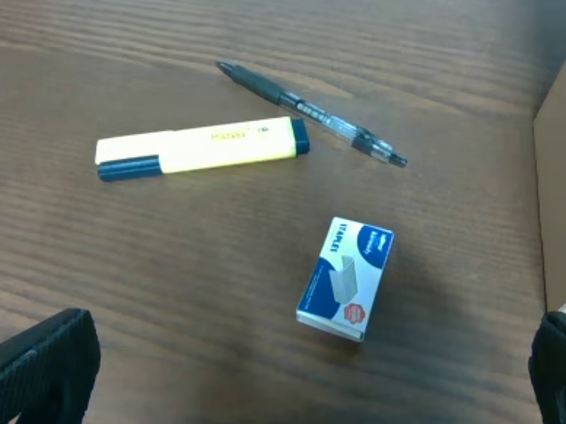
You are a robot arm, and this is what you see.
Operator: I'm wondering whether the highlighter is less wide than 1 cm. Return JSON.
Robot: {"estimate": false}
Operator: What's your best estimate of how long the highlighter is (cm)? Return JSON.
Robot: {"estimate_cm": 11.6}
Operator: What is the depth value of the highlighter (cm)? Return JSON.
Robot: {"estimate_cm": 26.2}
Operator: Quick check: how far is the highlighter at (202, 147) from the pen at (363, 140) (cm)? Return JSON.
Robot: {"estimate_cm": 9.3}
Operator: I want to know how far the pen is from the camera. (in cm) Return JSON.
Robot: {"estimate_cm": 27.9}
